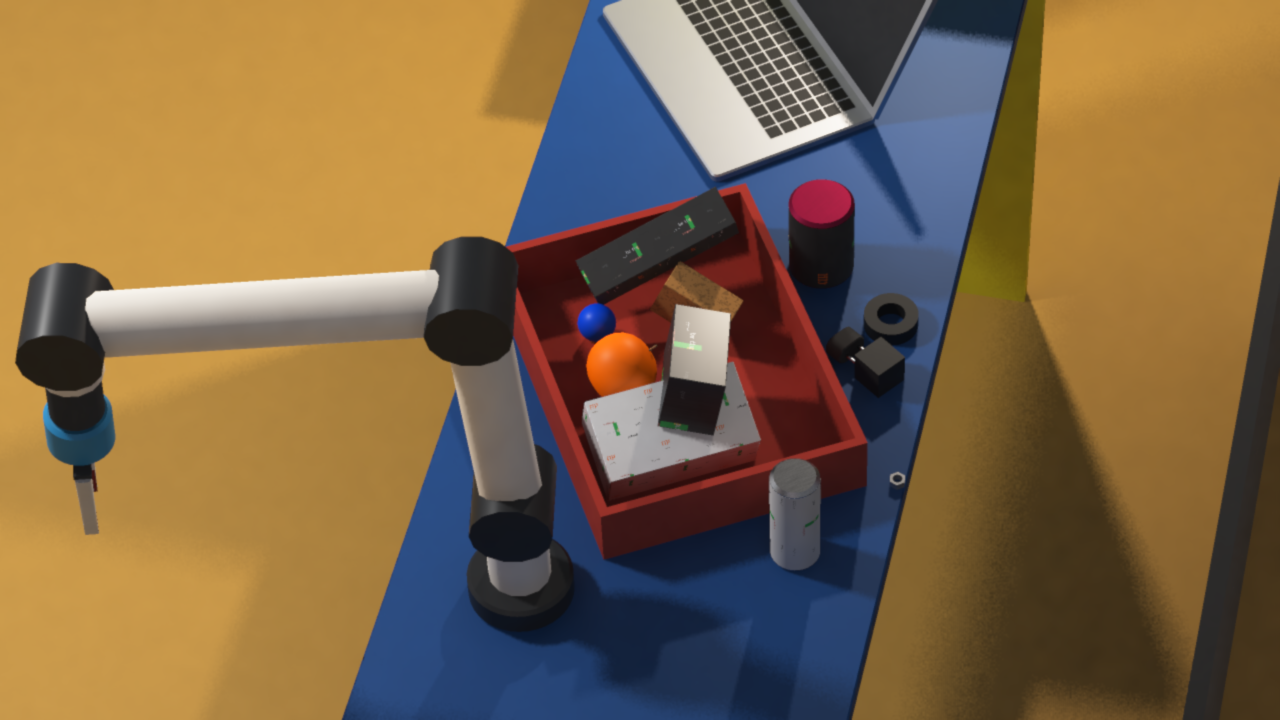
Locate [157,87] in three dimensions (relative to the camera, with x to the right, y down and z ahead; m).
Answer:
(-0.692, -0.391, 5.583)

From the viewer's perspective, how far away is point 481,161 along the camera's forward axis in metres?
5.468

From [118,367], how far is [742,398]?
1320 millimetres

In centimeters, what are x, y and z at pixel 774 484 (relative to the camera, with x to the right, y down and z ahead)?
(14.0, 13.0, 406.1)

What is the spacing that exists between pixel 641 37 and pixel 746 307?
0.438m

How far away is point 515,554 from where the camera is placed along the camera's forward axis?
402.2cm

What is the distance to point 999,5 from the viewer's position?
468.7 centimetres

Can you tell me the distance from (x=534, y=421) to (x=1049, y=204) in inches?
51.59

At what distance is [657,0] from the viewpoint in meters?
4.695

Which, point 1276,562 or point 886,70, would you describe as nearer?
point 886,70

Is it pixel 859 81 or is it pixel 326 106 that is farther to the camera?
pixel 326 106

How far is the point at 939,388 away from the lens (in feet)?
16.981

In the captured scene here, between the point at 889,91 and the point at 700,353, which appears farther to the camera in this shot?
the point at 889,91

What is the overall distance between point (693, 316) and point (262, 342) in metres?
0.602

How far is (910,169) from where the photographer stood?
4.520 metres

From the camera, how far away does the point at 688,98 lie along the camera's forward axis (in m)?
4.589

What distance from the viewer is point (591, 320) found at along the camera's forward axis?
4304 mm
